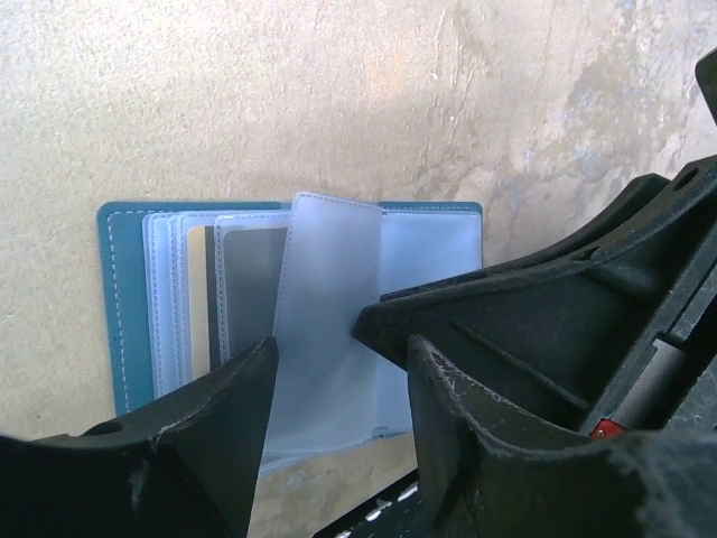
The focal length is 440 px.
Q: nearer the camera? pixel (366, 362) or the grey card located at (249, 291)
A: The grey card located at (249, 291) is closest.
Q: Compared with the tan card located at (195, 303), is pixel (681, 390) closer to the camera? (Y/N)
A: Y
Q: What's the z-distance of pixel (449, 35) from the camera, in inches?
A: About 7.5 in from the camera.
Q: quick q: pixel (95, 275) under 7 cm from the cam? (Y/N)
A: N
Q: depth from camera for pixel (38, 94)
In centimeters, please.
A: Depth: 12.2 cm.
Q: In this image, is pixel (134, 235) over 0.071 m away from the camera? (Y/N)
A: Y
